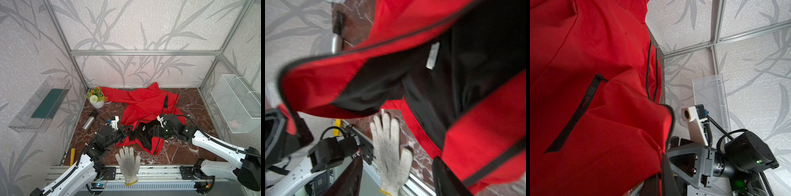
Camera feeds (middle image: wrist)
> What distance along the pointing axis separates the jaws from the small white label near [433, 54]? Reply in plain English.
14.1 centimeters in the pointing direction.
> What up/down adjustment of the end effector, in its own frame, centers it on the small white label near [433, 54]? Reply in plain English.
A correction of 6.1 centimeters up.
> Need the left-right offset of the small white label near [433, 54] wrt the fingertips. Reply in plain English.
Approximately 6.6 centimeters right.
